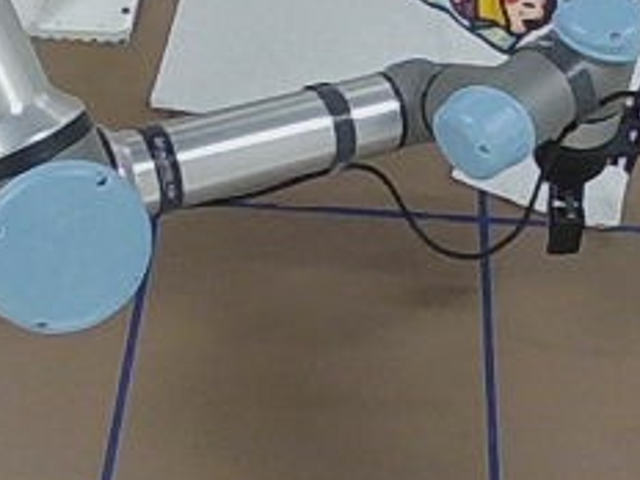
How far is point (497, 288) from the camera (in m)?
1.181
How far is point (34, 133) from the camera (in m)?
0.636
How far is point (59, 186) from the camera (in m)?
0.631
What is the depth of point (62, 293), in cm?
65.5
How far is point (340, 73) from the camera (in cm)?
137.5
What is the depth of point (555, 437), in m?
1.078
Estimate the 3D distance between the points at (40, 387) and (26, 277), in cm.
49.8
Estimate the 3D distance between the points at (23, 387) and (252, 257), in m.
0.298
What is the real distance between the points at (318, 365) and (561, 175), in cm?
33.6
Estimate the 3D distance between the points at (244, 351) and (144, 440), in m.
0.146
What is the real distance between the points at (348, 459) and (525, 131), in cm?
41.7
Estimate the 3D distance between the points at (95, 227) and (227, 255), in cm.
55.8
